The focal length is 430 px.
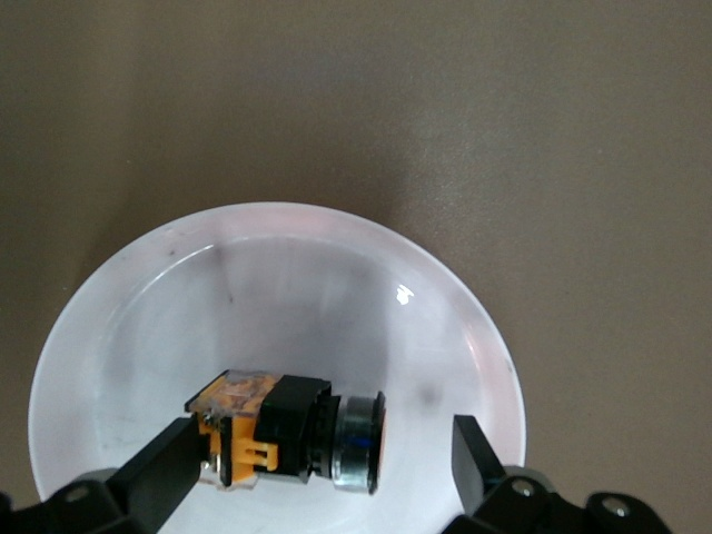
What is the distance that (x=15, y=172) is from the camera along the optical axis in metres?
0.166

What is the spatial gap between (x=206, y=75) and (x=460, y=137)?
0.100 meters

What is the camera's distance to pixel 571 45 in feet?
0.533

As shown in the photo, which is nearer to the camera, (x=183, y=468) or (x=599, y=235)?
(x=183, y=468)

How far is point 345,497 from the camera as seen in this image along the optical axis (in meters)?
0.184

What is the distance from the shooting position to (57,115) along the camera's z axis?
0.534ft

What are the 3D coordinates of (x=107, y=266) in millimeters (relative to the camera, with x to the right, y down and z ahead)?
(-92, -1, 157)

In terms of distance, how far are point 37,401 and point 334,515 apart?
12.6 centimetres

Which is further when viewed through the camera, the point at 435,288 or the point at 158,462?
the point at 435,288

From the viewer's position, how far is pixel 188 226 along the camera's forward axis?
0.154 meters

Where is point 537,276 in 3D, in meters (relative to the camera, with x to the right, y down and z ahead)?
(0.074, 0.003, 0.176)

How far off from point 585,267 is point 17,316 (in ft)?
0.768

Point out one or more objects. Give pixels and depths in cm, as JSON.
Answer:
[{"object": "orange switch", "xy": [289, 431], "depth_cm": 14.5}]

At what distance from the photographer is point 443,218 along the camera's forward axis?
0.564ft

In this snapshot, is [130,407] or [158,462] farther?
[130,407]

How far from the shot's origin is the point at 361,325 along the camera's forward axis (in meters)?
0.172

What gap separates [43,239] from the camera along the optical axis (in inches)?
6.70

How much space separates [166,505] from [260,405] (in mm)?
41
